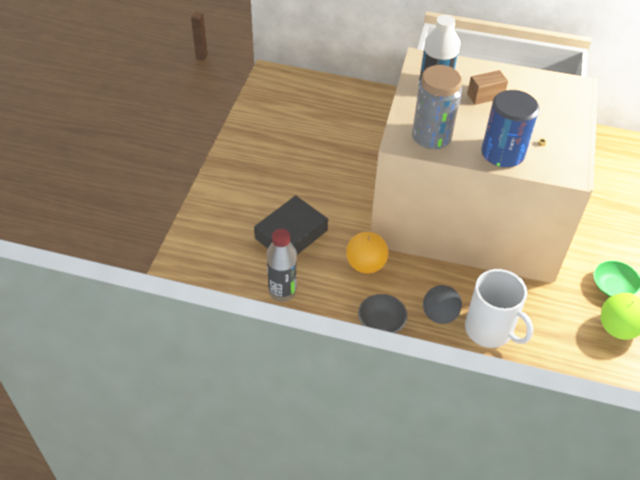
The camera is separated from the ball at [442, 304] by 1.37m.
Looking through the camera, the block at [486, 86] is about 1.39m away.
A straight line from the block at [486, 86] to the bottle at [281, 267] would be 0.47m long.
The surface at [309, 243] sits 1.52m from the camera.
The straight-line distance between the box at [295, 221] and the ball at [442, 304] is 0.33m.
